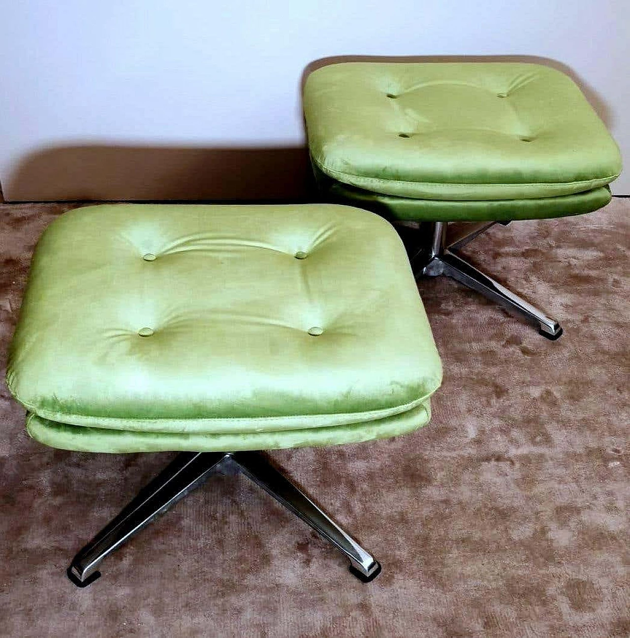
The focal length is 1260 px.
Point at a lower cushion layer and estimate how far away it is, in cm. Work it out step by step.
Location: (220, 440)
Endpoints: (32, 437), (427, 421)
Size in pixels = √((427 − 32)² + (437 − 421)²) = 395 px
Real size ≈ 49.7 cm
Distance from the camera = focal length × real size ÷ size in pixels = 1260 × 49.7 ÷ 395 = 158.5 cm
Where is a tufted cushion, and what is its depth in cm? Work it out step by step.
Location: (220, 328)
Endpoints: (16, 332), (427, 328)
Size in pixels = √((427 − 16)² + (332 − 328)²) = 411 px
Real size ≈ 52.3 cm
Distance from the camera = focal length × real size ÷ size in pixels = 1260 × 52.3 ÷ 411 = 160.3 cm
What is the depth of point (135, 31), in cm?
216.0
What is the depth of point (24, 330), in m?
1.593
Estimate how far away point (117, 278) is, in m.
1.663
